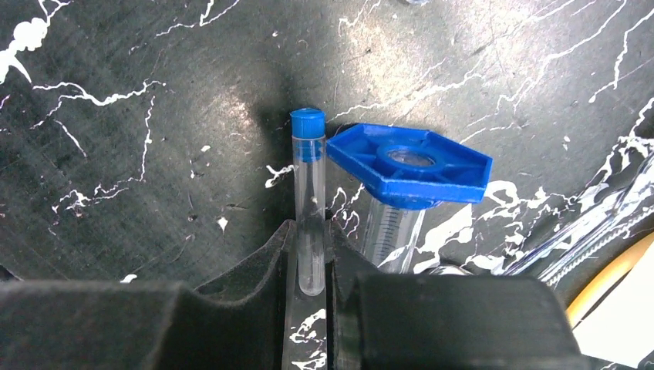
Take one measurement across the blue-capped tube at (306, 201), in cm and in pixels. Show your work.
Physical size ≈ 1.2 cm
Opposite edges: (295, 202), (324, 201)
Size in pixels = √((324 - 295)² + (202 - 201)²) = 29 px
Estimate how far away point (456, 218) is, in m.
0.15
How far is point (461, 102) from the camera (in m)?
0.14
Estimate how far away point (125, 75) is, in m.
0.12
